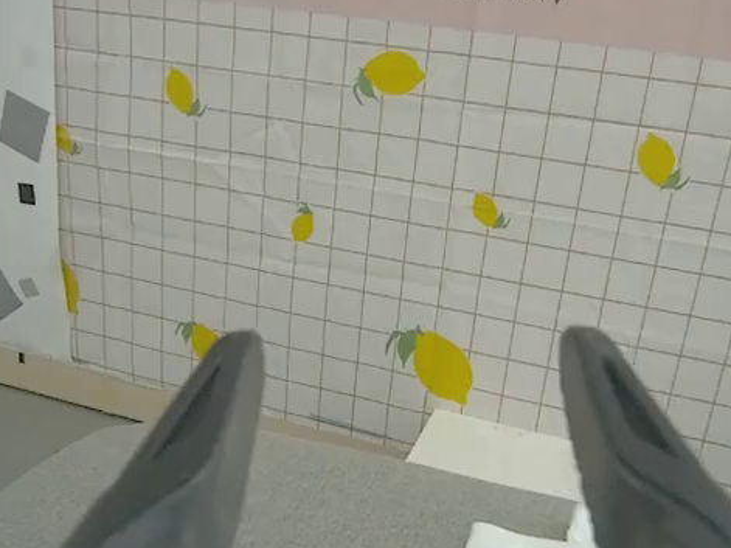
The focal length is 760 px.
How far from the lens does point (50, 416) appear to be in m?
1.215

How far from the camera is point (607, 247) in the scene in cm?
90.2

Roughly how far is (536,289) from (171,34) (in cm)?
56.7

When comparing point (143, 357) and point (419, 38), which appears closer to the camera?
point (419, 38)

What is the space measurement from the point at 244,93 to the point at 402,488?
0.677m

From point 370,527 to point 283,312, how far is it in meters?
0.676

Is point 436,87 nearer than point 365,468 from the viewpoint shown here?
No

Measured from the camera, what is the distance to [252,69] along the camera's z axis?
980 millimetres

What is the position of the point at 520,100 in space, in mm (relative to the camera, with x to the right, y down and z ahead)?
(178, -201, 888)

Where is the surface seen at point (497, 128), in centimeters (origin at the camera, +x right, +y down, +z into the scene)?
(15.4, -17.2, 90.4)

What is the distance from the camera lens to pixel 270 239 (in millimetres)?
1040

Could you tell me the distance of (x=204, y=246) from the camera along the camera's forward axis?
3.521 feet

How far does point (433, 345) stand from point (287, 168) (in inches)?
11.79

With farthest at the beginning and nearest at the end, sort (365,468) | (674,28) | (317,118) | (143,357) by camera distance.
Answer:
(143,357) → (317,118) → (674,28) → (365,468)

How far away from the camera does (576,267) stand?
3.014 feet

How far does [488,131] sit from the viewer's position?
35.77 inches

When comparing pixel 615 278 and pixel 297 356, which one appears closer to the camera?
pixel 615 278

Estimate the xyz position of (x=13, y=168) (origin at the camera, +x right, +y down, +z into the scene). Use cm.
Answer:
(-51.8, -15.5, 113.6)

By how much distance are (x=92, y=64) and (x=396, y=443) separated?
66.2cm

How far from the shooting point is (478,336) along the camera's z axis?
98.1 centimetres

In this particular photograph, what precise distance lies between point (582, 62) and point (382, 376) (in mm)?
472

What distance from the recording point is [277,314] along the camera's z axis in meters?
1.065

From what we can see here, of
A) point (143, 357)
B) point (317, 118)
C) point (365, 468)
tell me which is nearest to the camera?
point (365, 468)
